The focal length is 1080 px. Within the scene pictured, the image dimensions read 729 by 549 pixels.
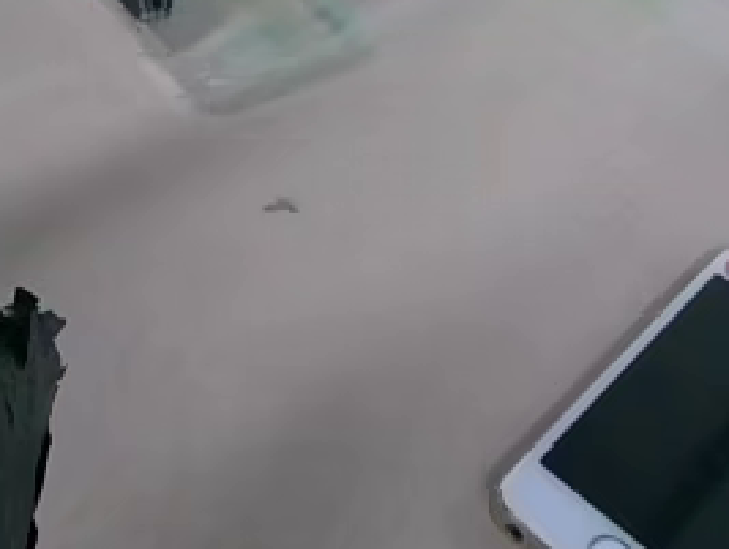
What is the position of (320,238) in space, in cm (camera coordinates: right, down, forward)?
(-1.1, -0.9, 26.4)

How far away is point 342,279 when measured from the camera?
0.840 feet

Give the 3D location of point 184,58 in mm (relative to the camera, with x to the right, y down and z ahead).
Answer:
(-50, -60, 296)

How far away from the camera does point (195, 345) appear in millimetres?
232

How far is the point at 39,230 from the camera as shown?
0.244 meters

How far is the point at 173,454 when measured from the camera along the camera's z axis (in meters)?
0.212

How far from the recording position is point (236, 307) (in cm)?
24.2

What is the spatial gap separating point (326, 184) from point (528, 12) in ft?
0.384

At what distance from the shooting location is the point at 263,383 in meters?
0.229

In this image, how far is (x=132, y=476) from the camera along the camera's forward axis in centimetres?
20.7

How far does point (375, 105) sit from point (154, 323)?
0.336ft

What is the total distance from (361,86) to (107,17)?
74 mm

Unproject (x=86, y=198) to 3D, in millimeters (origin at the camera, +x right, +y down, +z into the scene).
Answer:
(-67, -18, 254)

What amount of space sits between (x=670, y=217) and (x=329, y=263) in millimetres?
101

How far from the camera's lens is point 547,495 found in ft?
0.731

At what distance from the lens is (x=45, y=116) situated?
26.9 cm

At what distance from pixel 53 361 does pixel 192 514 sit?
10.6cm

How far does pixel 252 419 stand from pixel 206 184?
2.78 inches
